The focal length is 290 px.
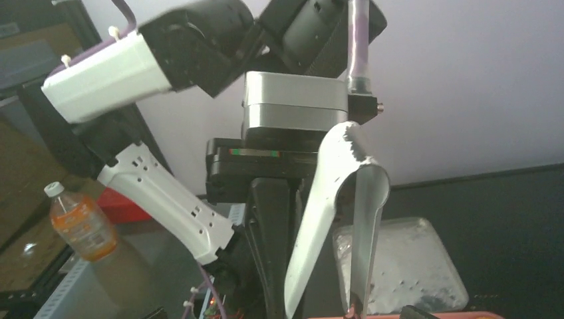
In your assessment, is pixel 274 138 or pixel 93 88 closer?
pixel 274 138

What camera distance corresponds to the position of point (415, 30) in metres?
0.536

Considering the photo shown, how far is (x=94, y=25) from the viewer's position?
1.995 feet

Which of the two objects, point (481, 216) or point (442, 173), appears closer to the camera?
point (481, 216)

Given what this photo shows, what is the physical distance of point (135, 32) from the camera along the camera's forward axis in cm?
23.0

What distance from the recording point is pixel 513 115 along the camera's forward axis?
0.610 metres

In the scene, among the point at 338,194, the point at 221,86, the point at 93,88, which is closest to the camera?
the point at 338,194

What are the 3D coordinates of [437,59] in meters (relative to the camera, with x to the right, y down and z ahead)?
(0.312, -0.198, 0.560)

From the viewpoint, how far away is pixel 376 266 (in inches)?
19.88

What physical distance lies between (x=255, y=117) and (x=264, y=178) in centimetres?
5.1

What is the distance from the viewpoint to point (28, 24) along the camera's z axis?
0.616 meters

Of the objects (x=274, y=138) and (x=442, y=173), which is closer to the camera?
(x=274, y=138)

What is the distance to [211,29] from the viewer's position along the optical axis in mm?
203

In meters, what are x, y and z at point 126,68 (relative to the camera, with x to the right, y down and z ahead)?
(-0.135, -0.082, 0.253)

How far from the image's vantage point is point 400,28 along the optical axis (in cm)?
53.7

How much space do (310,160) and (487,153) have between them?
2.258ft

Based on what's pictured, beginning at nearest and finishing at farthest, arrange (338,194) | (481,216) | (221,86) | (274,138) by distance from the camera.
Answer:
(338,194) < (274,138) < (221,86) < (481,216)

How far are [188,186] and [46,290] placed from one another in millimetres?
384

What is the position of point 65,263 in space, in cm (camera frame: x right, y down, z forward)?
(-52.6, 25.5, 70.2)

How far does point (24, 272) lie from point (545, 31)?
1.232m

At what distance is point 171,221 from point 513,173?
2.253 feet

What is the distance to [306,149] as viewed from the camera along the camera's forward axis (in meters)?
0.122

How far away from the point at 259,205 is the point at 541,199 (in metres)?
0.645
